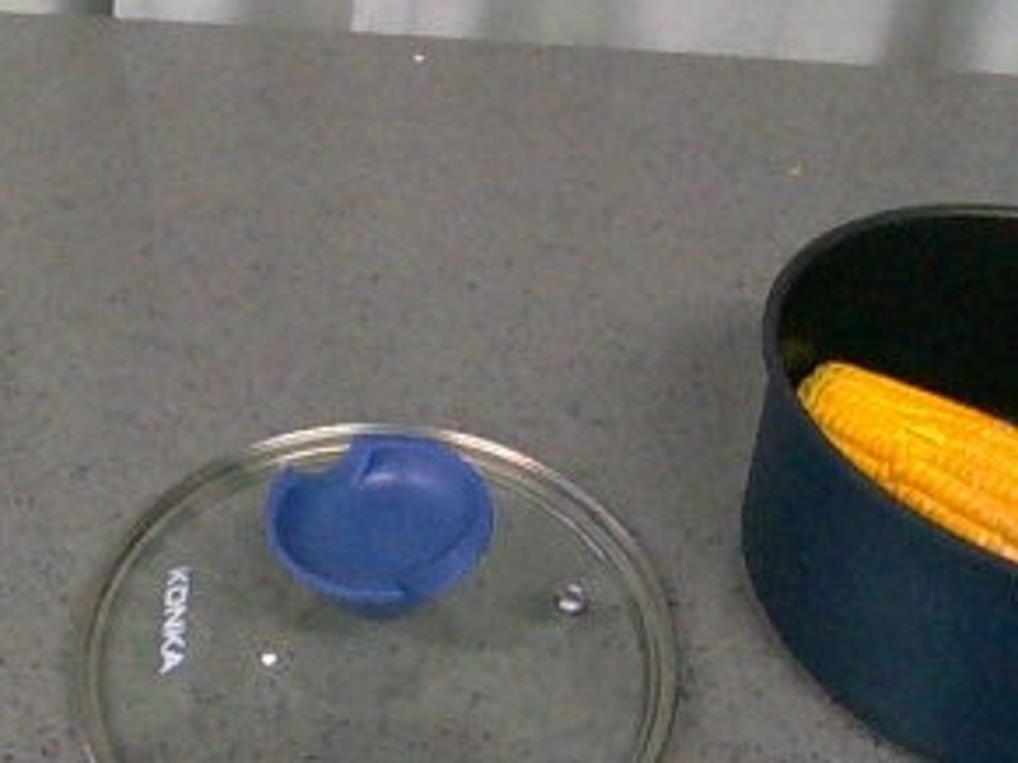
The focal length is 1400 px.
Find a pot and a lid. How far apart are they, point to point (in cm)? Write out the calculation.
Pot: at (914, 621), depth ~ 34.3 cm
Lid: at (376, 663), depth ~ 38.8 cm
Difference across the image ~ 13.6 cm
Depth difference = 38.8 - 34.3 = 4.5 cm
Distance = sqrt(difference across the image**2 + depth difference**2) = sqrt(13.6**2 + 4.5**2) = 14.3 cm
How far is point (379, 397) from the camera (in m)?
0.492
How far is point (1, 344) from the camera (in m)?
0.516
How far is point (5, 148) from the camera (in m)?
0.647
